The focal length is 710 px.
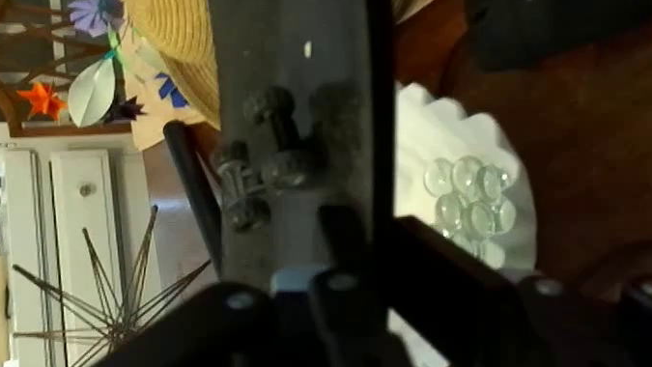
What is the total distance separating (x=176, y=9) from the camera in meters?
0.407

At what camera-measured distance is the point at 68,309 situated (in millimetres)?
1768

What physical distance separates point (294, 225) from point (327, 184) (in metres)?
0.022

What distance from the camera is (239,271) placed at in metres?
0.219

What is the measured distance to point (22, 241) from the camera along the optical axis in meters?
1.751

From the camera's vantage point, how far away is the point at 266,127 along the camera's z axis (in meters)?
0.189

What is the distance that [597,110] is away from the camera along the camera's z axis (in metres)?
0.292

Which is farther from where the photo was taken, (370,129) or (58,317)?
(58,317)

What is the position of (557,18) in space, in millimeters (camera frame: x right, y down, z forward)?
(81, -59, 264)

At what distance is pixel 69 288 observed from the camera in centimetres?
177.9

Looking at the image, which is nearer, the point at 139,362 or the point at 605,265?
the point at 139,362

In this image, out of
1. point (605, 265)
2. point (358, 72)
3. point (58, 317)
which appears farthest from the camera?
point (58, 317)

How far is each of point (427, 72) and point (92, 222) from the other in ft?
5.286

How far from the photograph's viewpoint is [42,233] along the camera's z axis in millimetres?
1777

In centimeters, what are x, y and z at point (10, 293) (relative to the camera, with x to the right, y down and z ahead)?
(-83.8, 29.2, 180.2)

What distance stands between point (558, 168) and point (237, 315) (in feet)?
0.743

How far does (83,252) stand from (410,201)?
1.650 m

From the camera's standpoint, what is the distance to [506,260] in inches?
11.22

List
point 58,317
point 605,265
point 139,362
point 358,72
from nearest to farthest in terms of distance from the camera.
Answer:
point 139,362, point 358,72, point 605,265, point 58,317

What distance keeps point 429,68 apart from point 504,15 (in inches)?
3.80

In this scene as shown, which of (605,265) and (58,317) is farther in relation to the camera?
(58,317)

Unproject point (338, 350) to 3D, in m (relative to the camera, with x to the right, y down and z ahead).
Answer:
(0.002, 0.023, 0.101)

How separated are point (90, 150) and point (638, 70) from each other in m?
1.768
